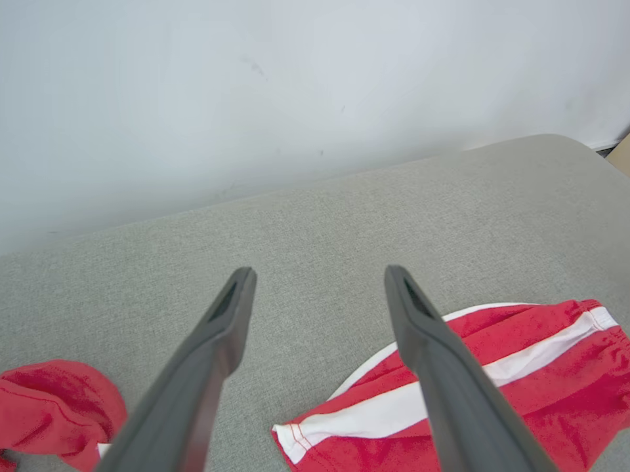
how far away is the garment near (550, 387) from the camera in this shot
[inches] around 10.6 in
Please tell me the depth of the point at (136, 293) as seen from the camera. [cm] around 30.1 cm
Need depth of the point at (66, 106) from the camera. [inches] around 14.7 in
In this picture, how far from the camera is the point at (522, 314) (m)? around 0.313 m
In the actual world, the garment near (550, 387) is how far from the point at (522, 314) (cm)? around 6.8 cm
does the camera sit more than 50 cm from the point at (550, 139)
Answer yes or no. yes
